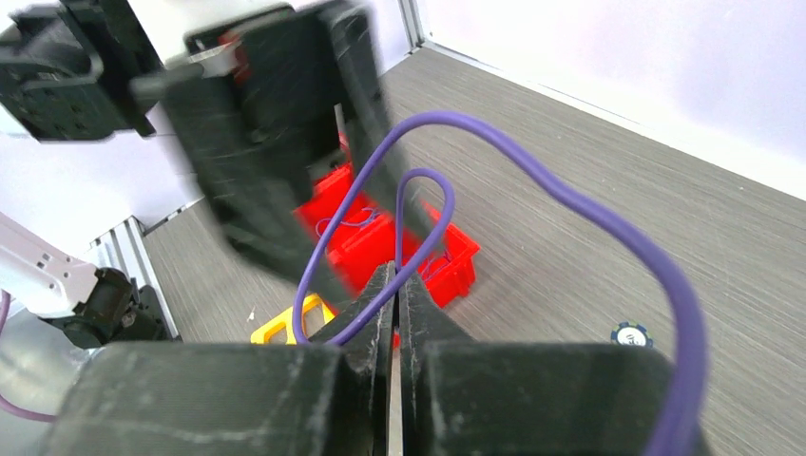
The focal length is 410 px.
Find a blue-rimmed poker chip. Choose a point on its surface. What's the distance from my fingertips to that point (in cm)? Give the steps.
Where the fingertips would meet: at (396, 276), depth ≈ 14.9 cm
Blue-rimmed poker chip: at (630, 334), depth ≈ 44.4 cm
Forward = object depth - fingertip depth = 44.4 - 14.9 = 29.5 cm
Right of the fingertips ≈ 24.8 cm
Down from the fingertips ≈ 9.8 cm
Total distance = √(forward² + right² + down²) = √(29.5² + 24.8² + 9.8²) = 39.8 cm
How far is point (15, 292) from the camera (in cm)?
44.2
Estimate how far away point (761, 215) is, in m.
0.49
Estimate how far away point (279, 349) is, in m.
0.03
